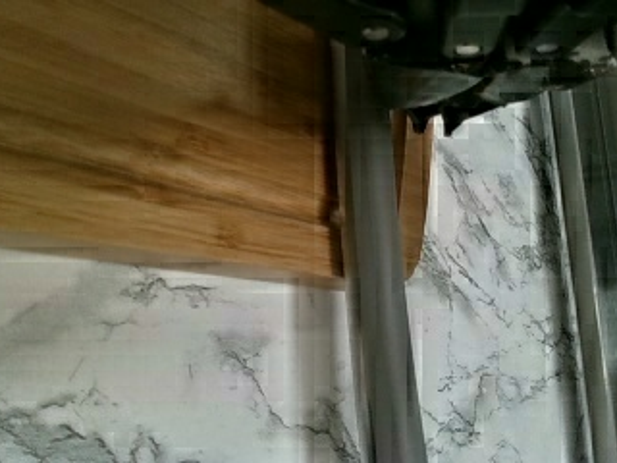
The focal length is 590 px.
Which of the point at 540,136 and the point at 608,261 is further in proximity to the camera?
the point at 540,136

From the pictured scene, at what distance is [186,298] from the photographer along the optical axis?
0.158 m

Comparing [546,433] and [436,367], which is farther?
[546,433]

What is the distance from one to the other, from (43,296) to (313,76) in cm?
9.5

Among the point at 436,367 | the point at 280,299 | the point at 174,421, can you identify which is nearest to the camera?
the point at 174,421

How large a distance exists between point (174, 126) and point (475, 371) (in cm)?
16.8

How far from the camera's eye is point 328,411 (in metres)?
0.186

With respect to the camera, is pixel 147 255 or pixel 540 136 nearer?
pixel 147 255

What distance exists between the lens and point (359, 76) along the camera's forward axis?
16.6 cm

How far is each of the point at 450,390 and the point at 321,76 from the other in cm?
13.2

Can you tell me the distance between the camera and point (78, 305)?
0.456 ft

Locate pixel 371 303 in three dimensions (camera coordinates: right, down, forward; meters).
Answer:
(0.017, 0.019, 0.158)

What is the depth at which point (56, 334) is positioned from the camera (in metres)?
0.135

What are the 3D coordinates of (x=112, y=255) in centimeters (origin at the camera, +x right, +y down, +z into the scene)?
(-4.5, 0.6, 13.8)

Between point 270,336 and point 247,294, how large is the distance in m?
0.015

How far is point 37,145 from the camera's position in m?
0.120

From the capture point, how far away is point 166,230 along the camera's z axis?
136mm

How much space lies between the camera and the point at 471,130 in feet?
0.907

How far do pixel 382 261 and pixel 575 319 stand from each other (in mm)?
190

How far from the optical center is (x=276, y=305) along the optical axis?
17.8 cm

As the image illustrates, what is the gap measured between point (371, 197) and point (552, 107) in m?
0.200

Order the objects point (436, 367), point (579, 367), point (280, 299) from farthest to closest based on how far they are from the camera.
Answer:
point (579, 367) → point (436, 367) → point (280, 299)

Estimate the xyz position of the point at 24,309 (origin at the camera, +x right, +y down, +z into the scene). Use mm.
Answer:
(-61, 17, 131)
